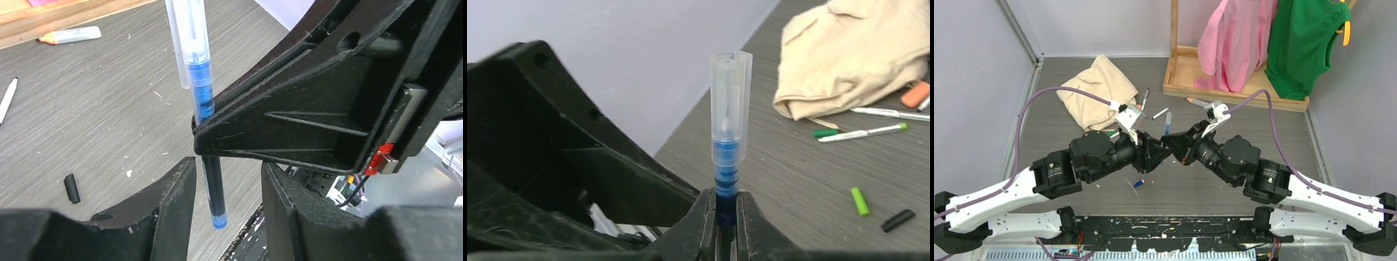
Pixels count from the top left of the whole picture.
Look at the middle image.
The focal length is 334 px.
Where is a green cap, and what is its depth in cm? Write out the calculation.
Pixel: (860, 201)
Edges: (855, 187), (865, 215)
Span in pixels = sqrt((865 - 855)^2 + (215 - 187)^2) = 30 px
Physical span ≈ 4.1 cm
Depth = focal length * physical span / span in pixels = 334 * 4.1 / 30 = 45.6 cm
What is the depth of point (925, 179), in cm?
42.7
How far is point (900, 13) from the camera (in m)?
0.53
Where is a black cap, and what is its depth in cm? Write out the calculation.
Pixel: (898, 220)
Edges: (882, 229), (912, 211)
Span in pixels = sqrt((912 - 882)^2 + (229 - 211)^2) = 35 px
Physical span ≈ 4.3 cm
Depth = focal length * physical span / span in pixels = 334 * 4.3 / 35 = 41.0 cm
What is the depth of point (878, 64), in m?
0.51
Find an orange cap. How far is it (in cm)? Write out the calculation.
Pixel: (917, 95)
Edges: (905, 105), (927, 83)
Span in pixels = sqrt((927 - 905)^2 + (105 - 83)^2) = 31 px
Physical span ≈ 4.4 cm
Depth = focal length * physical span / span in pixels = 334 * 4.4 / 31 = 47.4 cm
